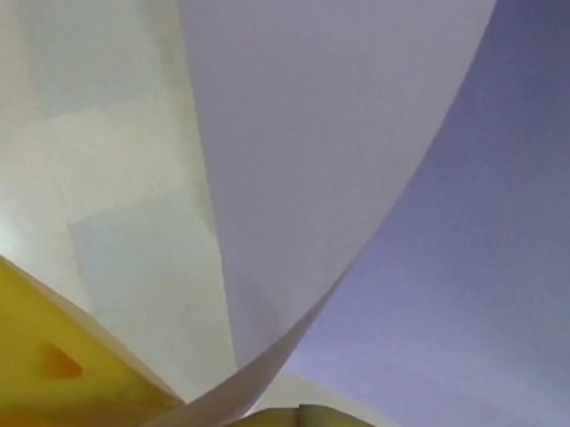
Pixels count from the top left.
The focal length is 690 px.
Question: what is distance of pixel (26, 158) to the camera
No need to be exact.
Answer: Looks like 31 centimeters.

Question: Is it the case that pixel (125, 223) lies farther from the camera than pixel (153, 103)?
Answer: yes

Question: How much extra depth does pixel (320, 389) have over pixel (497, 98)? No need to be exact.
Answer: Around 6 centimeters deeper.

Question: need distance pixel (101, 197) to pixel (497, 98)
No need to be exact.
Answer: It's about 17 centimeters.

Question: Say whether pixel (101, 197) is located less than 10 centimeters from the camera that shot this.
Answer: no

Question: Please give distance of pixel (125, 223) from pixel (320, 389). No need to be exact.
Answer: Roughly 10 centimeters in a straight line.

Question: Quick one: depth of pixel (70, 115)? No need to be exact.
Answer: The depth is 24 centimeters.

